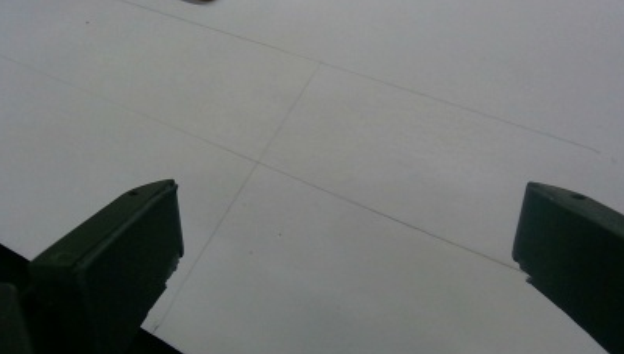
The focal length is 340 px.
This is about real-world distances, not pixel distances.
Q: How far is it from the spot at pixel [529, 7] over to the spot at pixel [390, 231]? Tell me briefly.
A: Around 22 cm.
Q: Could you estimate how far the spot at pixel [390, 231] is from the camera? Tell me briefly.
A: About 19 cm.
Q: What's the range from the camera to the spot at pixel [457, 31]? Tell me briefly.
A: It's about 26 cm away.
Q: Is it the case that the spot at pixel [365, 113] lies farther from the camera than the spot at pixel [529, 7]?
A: no
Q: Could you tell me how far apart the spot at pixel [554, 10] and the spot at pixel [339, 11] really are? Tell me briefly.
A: Straight line: 17 cm.
